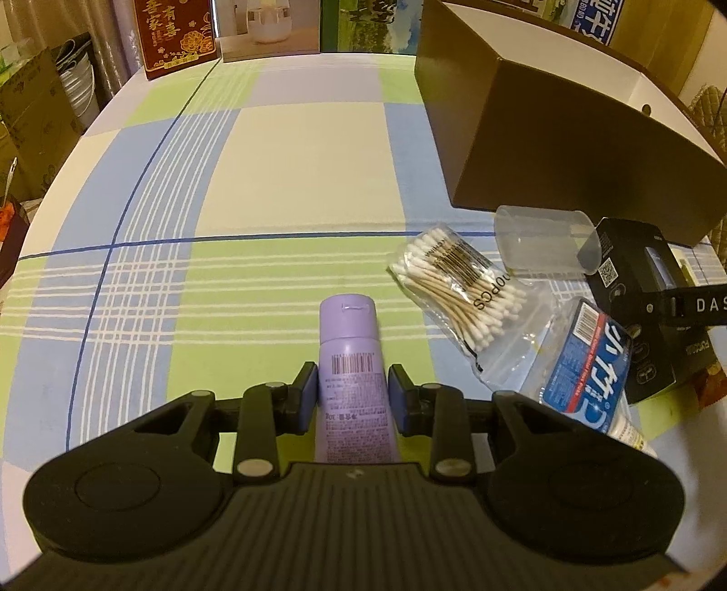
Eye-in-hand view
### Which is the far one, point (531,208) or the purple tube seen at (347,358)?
Probably point (531,208).

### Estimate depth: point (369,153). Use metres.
Its depth is about 0.26 m.

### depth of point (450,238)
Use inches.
Depth: 8 in.

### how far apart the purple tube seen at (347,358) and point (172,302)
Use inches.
The distance is about 5 in.

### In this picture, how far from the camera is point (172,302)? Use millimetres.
Looks like 187 mm.

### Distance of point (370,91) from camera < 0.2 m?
no

